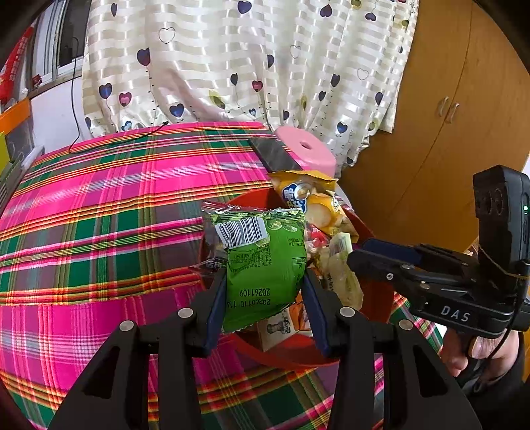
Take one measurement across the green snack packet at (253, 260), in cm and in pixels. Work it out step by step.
Actual size ≈ 4.6 cm
Edge pixels: (226, 265), (305, 251)
Size in the image = √((305 − 226)² + (265 − 251)²) = 80 px
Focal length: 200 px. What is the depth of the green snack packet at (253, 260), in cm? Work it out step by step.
Distance = focal length × actual size ÷ size in the image = 200 × 4.6 ÷ 80 = 11.5 cm
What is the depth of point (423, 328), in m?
0.203
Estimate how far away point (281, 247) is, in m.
0.116
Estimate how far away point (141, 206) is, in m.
0.269
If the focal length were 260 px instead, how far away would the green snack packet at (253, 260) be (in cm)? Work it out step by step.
Distance = focal length × actual size ÷ size in the image = 260 × 4.6 ÷ 80 = 14.9 cm
